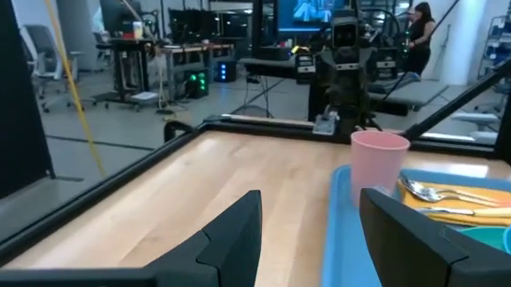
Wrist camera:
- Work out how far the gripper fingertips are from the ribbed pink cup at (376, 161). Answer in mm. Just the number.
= 331
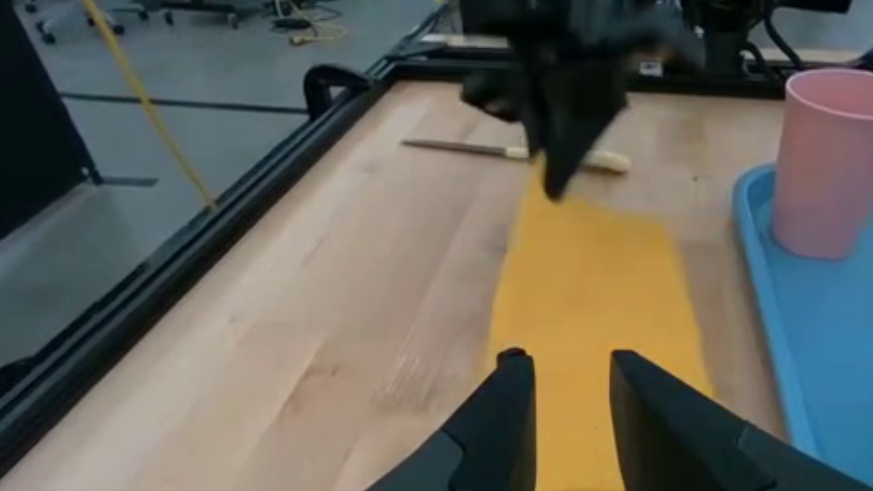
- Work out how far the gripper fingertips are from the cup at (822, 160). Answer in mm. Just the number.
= 317
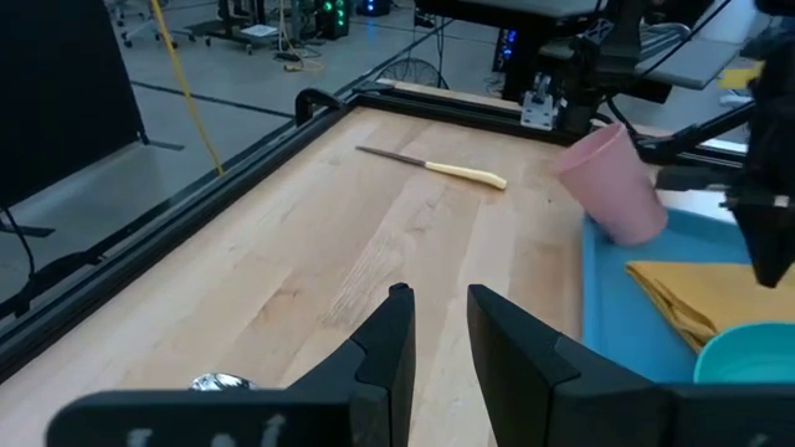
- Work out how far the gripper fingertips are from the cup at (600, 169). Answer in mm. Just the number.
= 319
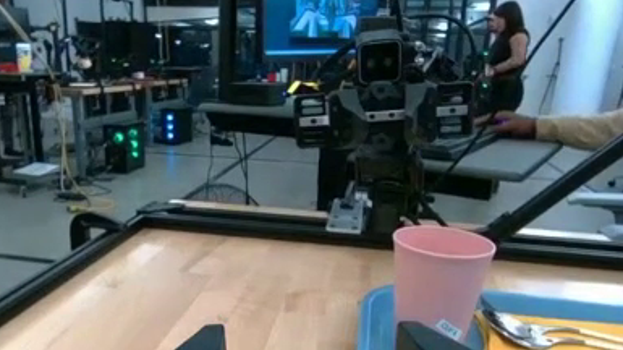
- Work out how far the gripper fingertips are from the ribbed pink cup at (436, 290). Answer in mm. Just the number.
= 338
